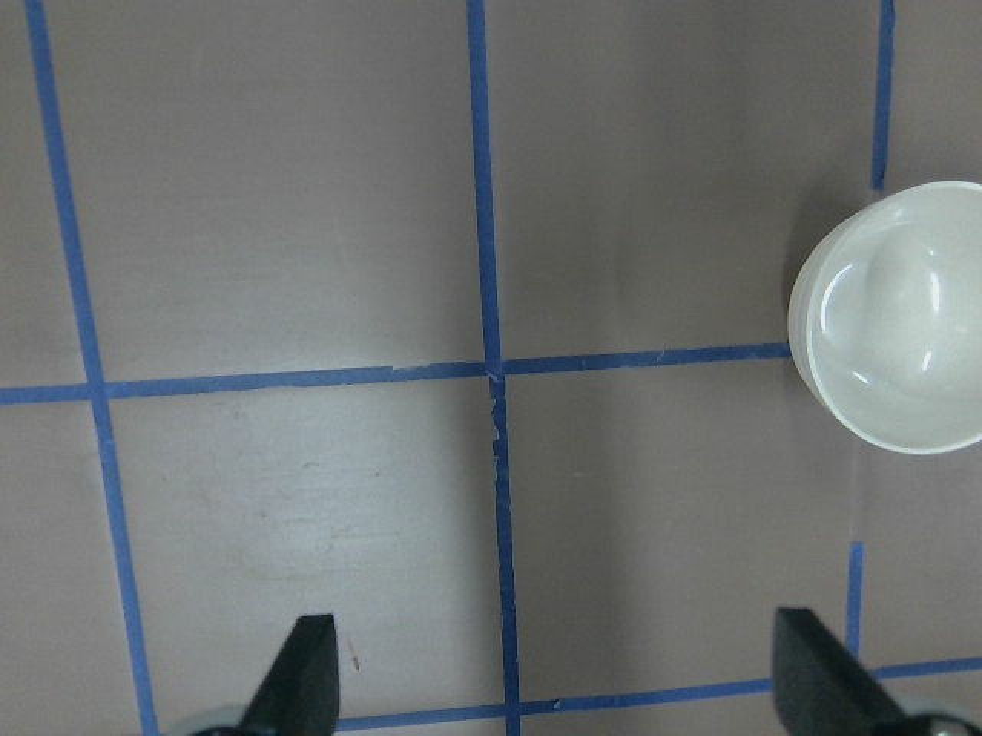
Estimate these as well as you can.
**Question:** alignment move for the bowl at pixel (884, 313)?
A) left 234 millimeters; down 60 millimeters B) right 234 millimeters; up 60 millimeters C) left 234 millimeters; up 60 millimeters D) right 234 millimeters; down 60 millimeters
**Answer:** B)

